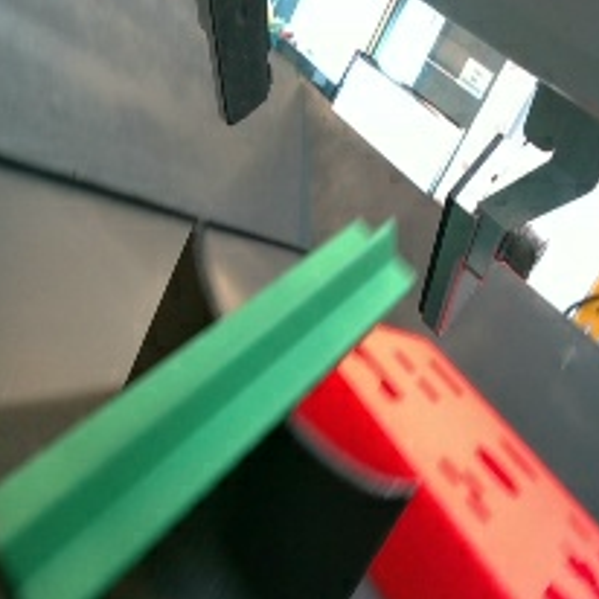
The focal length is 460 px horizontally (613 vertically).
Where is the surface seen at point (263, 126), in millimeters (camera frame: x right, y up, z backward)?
(-45, 164, -567)

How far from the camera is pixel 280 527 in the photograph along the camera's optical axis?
0.169 m

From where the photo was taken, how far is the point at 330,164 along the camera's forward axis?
0.653 m

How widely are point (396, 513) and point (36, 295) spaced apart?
0.625 feet

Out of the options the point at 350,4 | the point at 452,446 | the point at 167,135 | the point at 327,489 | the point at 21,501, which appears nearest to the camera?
the point at 21,501

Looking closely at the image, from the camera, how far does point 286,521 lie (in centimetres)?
16.8

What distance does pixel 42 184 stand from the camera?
0.309 m

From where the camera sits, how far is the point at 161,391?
0.463 feet

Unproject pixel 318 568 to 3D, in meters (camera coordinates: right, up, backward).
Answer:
(0.007, -0.071, -0.161)

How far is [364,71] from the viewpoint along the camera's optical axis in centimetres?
247.7

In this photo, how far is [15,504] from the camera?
11.8 centimetres

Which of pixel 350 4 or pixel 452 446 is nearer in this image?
pixel 452 446

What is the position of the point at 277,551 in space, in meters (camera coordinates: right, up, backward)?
(-0.008, -0.069, -0.169)

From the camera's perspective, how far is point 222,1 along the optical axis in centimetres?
13.5

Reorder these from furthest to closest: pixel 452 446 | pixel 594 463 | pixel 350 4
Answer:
pixel 350 4, pixel 594 463, pixel 452 446

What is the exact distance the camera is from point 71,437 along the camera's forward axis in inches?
5.18

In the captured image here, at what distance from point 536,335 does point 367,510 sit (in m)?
0.446

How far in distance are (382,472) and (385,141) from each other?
229.5cm

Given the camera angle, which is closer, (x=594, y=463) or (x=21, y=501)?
(x=21, y=501)

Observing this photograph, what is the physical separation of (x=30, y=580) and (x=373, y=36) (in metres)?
3.871

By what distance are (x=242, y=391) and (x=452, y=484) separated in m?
0.149

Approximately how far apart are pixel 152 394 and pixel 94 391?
73 mm
